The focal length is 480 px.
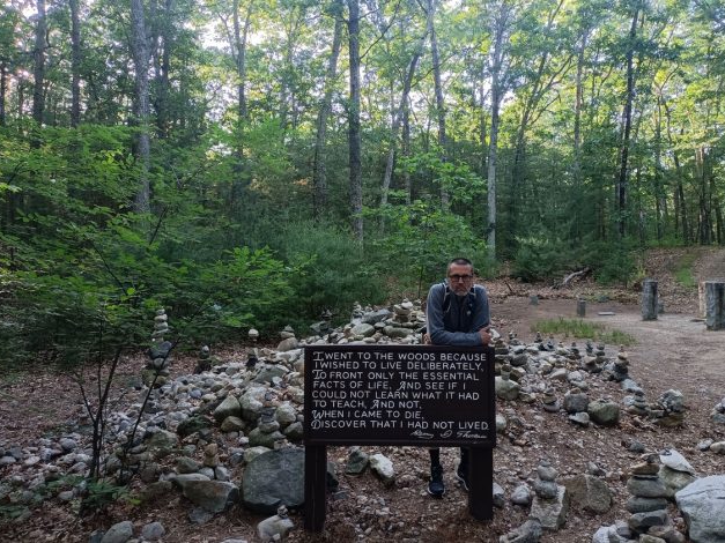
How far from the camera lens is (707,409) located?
19.2ft

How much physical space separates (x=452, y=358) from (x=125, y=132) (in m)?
4.44

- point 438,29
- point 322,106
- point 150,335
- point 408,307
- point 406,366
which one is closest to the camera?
point 406,366

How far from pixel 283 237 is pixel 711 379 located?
8.34 m

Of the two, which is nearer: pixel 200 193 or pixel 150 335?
pixel 150 335

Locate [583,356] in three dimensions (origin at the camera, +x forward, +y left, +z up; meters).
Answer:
(7.35, -3.38, -1.30)

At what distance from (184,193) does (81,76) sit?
1704cm

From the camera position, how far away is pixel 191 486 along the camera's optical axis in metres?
3.75

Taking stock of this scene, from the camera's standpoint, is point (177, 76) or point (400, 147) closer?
point (177, 76)

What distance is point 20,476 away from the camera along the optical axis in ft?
14.2

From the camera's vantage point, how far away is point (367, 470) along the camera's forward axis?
4157 millimetres

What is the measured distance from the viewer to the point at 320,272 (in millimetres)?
10005

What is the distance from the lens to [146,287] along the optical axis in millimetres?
4286

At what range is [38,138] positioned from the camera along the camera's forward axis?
5.74 metres

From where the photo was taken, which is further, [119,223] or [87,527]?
[119,223]

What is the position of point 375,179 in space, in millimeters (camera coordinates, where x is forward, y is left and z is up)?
(26987, -715, 5172)

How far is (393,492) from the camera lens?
12.9 feet

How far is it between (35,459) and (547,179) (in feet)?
90.4

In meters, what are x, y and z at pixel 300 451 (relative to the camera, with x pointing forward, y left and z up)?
(3.88, 0.50, -1.45)

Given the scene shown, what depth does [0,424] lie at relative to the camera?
230 inches

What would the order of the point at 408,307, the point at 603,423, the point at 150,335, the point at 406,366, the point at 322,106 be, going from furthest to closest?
the point at 322,106 → the point at 408,307 → the point at 603,423 → the point at 150,335 → the point at 406,366

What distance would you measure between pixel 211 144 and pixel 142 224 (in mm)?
1304

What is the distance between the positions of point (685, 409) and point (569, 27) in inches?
966
